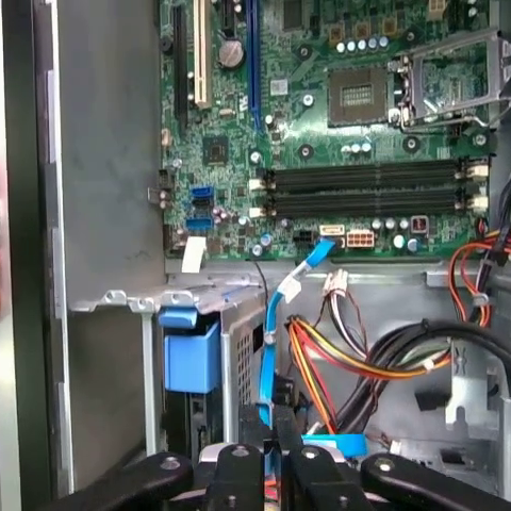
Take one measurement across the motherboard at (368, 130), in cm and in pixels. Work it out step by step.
Actual size ≈ 24.4 cm
Opposite edges: (162, 130), (489, 130)
Apparent size = 489 - 162 = 327 px
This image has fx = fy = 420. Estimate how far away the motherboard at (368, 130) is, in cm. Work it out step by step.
Distance from the camera = focal length * actual size / apparent size = 420 * 24.4 / 327 = 31.3 cm
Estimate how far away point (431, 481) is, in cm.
9.7
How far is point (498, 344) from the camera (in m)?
0.22
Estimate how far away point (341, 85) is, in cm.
31.1
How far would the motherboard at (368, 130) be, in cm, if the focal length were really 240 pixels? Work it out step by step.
Distance from the camera = focal length * actual size / apparent size = 240 * 24.4 / 327 = 17.9 cm
